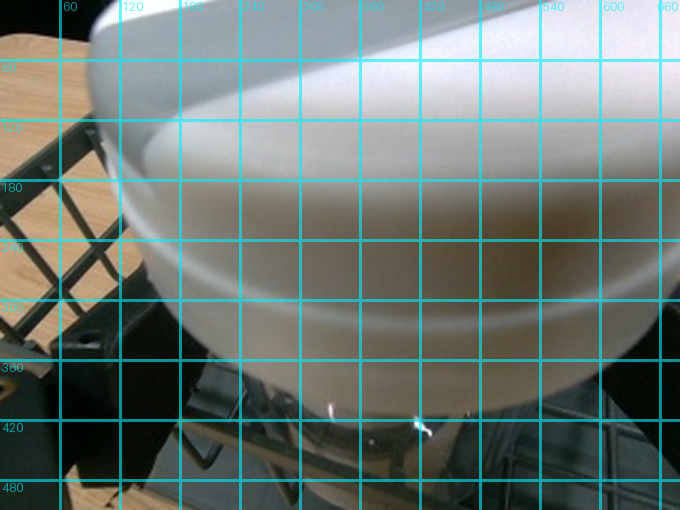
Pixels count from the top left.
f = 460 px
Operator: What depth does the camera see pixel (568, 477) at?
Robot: 14.4 cm
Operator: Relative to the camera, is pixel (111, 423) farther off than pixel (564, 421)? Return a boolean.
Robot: False
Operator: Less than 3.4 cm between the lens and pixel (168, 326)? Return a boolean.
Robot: False
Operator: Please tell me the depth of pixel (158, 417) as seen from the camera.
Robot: 7.5 cm
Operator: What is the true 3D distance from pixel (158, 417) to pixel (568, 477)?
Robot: 13.1 cm
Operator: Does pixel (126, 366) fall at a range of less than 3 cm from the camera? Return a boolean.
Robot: False
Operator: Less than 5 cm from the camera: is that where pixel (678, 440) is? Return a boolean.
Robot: False
